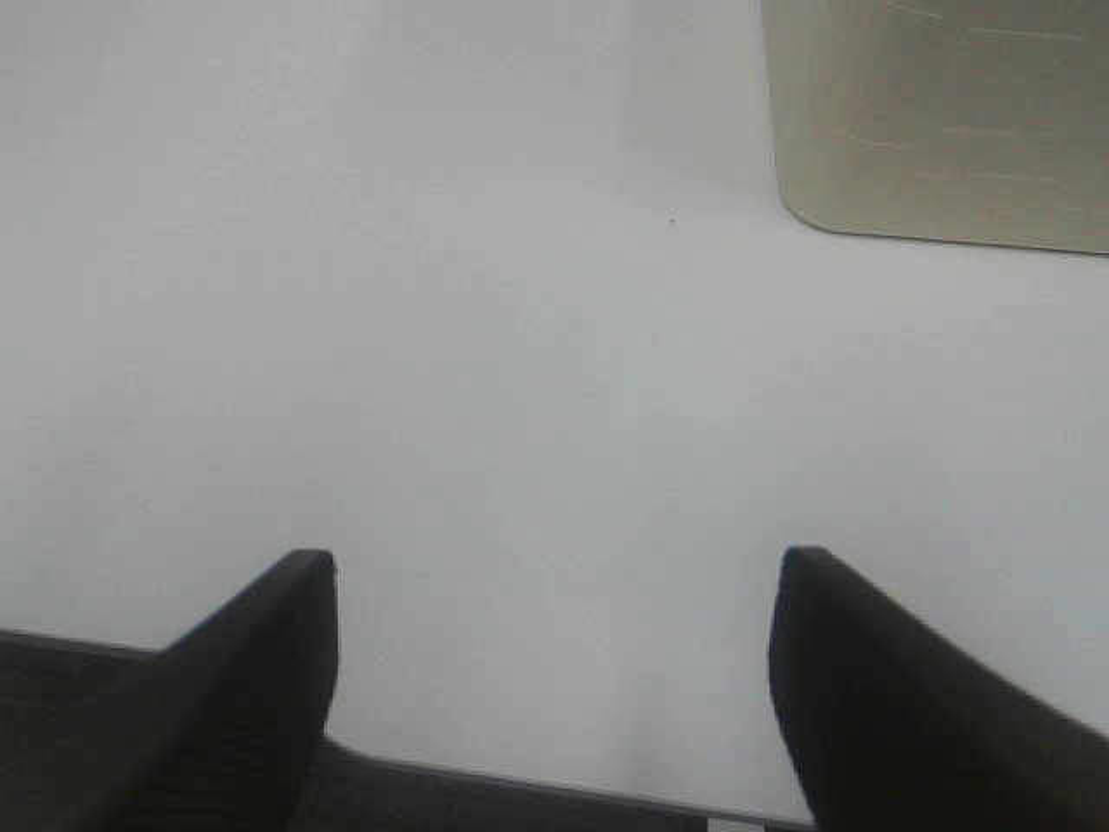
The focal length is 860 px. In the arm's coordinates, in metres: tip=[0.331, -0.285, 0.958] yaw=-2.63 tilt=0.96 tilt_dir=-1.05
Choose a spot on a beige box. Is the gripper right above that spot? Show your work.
Beige box: at (945, 122)
Going straight down, the gripper lands: below the image
Error right in the image ≈ 0.180 m
Error up in the image ≈ 0.278 m
Image right, in the arm's axes = (cos(yaw), sin(yaw)) = (cos(-2.63), sin(-2.63)) = (-0.872, -0.490)
Image up, in the arm's axes = (-sin(yaw), cos(yaw)) = (0.490, -0.872)
Move = error right × image right + error up × image up = 0.180 × (-0.872, -0.490) + 0.278 × (0.490, -0.872) = (-0.021, -0.331) m
New position = tip + move = (0.331, -0.285) + (-0.021, -0.331) = (0.310, -0.616) m
Length of the move = √((-0.021)² + (-0.331)²) = 0.332 m
Lined up (within 0.02 m)? 0.332 ≥ 0.02, so no
